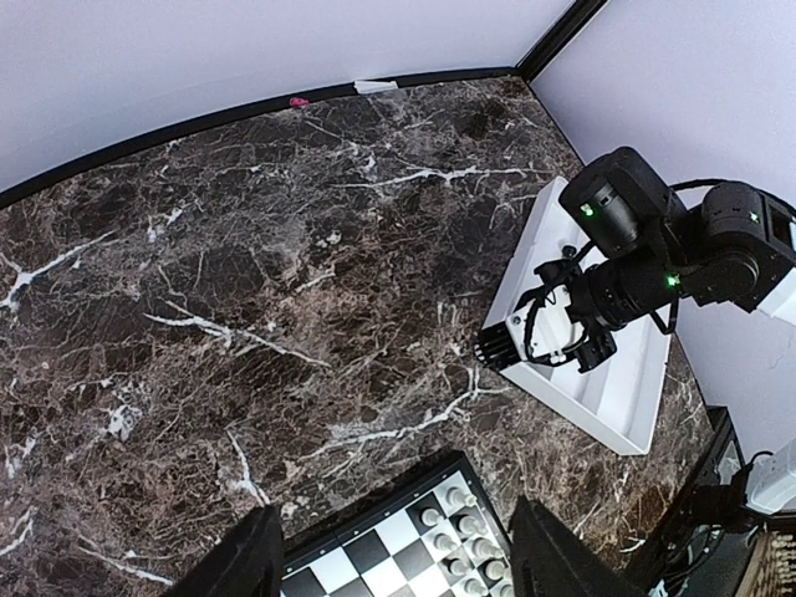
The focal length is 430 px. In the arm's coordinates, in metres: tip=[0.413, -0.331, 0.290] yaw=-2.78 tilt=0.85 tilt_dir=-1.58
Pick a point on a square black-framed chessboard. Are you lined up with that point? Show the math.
Square black-framed chessboard: pixel (435, 540)
Going straight down, the gripper lands at: (271, 473)
Error right in the image ≈ 0.141 m
Error up in the image ≈ -0.064 m
Image right, in the arm's axes = (cos(yaw), sin(yaw)) = (cos(-2.78), sin(-2.78)) = (-0.935, -0.354)
Image up, in the arm's axes = (-sin(yaw), cos(yaw)) = (0.354, -0.935)
Move = error right × image right + error up × image up = 0.141 × (-0.935, -0.354) + (-0.064) × (0.354, -0.935) = (-0.154, 0.010) m
Goal = tip + move = (0.413, -0.331) + (-0.154, 0.010) = (0.259, -0.321) m
Length of the move = √((-0.154)² + 0.010²) = 0.154 m
Lined up (within 0.02 m)? 0.154 ≥ 0.02, so no
